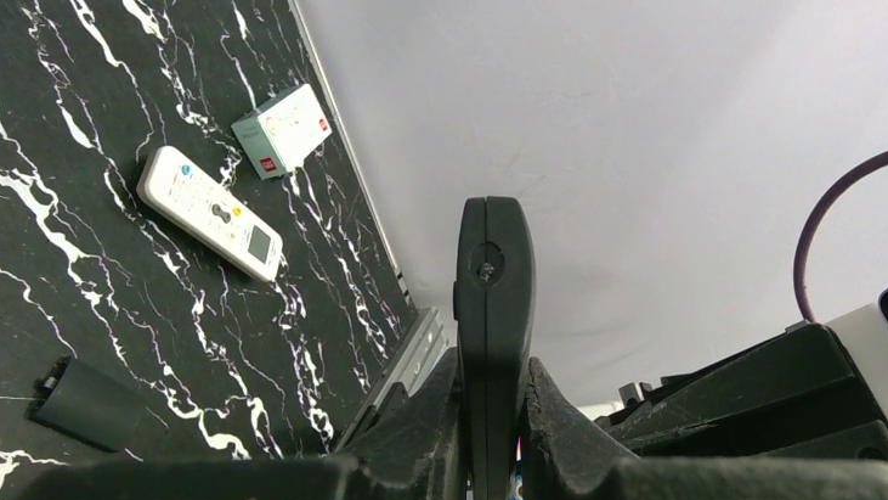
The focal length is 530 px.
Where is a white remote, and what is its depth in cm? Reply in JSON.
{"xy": [177, 189], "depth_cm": 37.6}
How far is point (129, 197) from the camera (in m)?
0.362
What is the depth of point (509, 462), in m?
0.109
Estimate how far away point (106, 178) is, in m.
0.348
